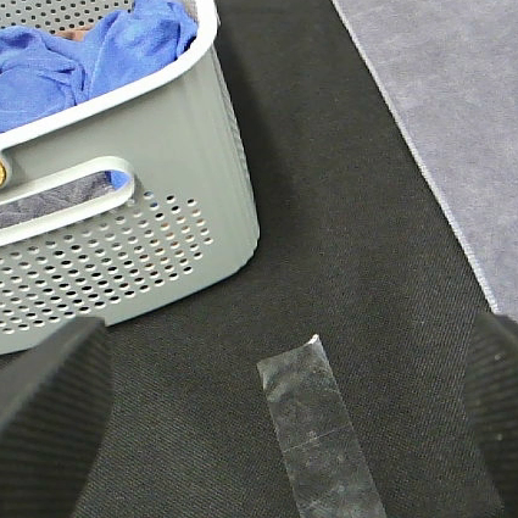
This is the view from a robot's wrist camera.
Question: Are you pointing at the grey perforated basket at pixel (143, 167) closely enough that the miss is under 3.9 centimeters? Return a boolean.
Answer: False

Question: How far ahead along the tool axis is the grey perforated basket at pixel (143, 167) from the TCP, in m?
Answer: 0.211

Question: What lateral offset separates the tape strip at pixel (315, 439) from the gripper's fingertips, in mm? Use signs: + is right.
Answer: 19

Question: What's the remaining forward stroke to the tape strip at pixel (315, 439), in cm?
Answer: 18.3

